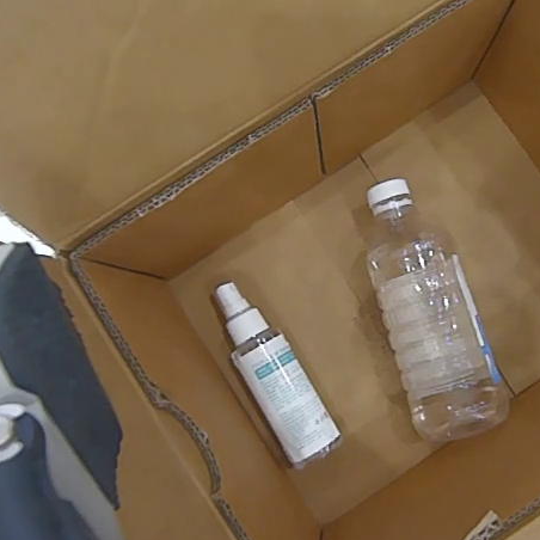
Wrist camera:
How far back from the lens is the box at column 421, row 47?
316 mm
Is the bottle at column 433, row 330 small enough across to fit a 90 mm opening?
yes
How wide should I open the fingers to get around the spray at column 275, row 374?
39 mm
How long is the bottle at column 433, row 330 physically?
182 mm
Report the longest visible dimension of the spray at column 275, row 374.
139 mm
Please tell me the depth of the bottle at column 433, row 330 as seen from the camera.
387 mm
